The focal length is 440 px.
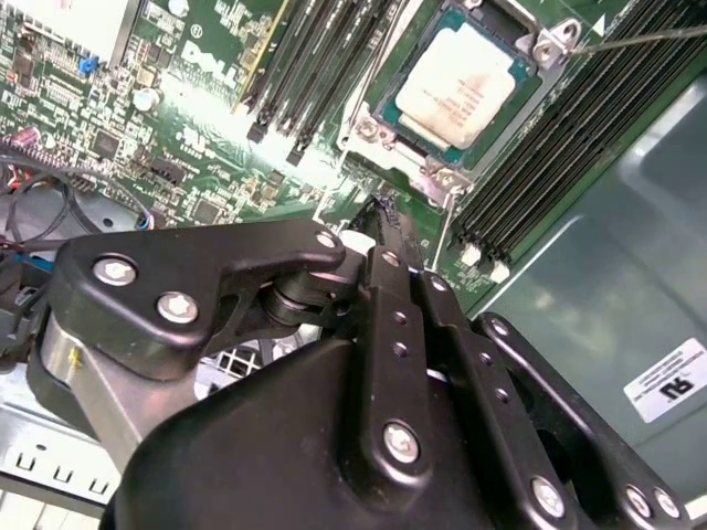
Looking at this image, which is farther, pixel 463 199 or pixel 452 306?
pixel 463 199

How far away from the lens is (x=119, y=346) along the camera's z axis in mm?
66

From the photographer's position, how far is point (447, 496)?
2.62 inches

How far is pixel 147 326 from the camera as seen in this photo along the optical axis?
6.4cm

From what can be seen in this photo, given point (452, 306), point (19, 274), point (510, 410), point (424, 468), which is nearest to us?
point (424, 468)

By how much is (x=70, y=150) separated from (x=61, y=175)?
0.016 m

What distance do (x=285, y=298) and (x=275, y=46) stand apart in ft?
0.445

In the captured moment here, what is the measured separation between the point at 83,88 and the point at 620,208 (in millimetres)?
262

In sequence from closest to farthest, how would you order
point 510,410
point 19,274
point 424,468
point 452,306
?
point 424,468 < point 510,410 < point 452,306 < point 19,274

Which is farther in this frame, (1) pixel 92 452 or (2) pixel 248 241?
(1) pixel 92 452

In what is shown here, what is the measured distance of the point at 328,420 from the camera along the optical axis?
0.227 ft

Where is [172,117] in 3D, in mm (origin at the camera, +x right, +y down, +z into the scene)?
(-88, -71, 213)

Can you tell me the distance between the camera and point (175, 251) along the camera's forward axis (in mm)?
82

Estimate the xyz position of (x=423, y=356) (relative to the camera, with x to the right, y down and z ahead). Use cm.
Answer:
(1.4, 1.9, 8.6)

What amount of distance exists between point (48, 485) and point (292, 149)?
0.224 meters

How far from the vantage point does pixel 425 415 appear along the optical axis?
0.230 ft

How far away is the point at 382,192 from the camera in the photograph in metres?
0.232

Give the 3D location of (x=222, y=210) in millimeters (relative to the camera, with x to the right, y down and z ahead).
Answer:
(-71, -28, 240)

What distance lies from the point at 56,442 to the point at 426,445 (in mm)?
230

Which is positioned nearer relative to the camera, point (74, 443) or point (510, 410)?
point (510, 410)

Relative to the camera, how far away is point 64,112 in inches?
8.35

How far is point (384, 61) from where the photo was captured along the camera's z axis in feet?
0.647

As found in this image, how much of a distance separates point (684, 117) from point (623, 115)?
0.026m
